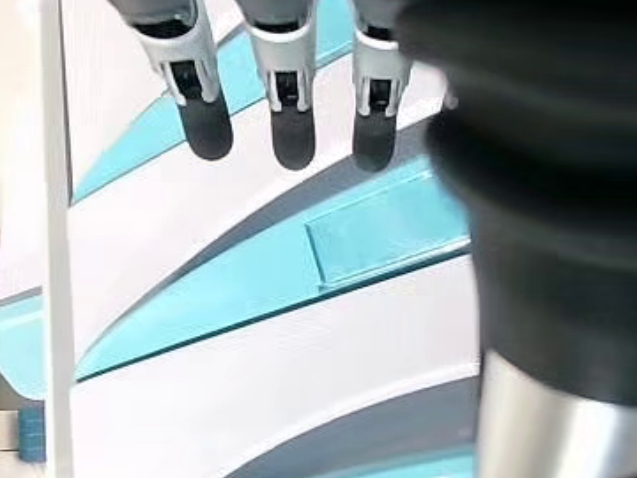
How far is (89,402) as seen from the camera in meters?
0.26

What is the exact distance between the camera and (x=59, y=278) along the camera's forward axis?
0.978 feet

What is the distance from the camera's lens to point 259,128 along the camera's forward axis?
0.24 m

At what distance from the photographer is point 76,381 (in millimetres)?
272

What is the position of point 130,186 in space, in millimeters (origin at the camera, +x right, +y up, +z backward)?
(-96, 26, -287)

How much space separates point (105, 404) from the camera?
254 millimetres

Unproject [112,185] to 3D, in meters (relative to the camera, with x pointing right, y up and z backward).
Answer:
(-0.108, 0.027, -0.296)

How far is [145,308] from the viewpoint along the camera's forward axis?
0.26 metres

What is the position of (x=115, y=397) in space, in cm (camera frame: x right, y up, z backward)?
(-9.6, -7.5, -25.2)

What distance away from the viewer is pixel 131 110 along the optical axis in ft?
1.01

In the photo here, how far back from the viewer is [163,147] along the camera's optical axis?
0.28m

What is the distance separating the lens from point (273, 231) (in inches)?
8.84
